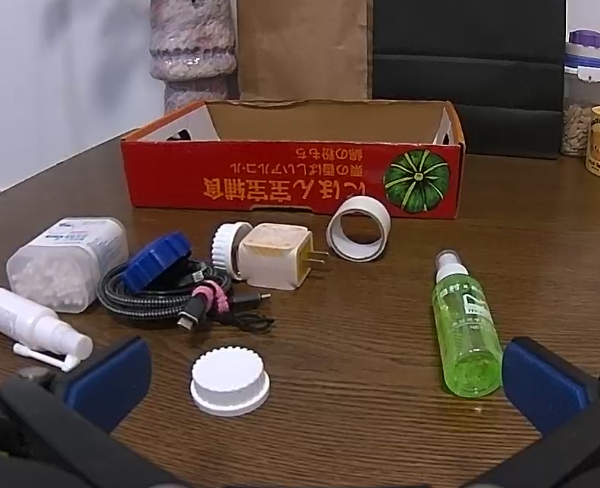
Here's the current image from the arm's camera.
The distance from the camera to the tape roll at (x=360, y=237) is 43.9 cm.
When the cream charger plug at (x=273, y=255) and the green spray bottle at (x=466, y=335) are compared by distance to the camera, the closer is the green spray bottle.
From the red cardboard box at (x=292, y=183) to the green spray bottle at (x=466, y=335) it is 26.7 cm.
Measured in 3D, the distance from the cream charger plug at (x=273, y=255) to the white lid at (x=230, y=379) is 12.0 cm.
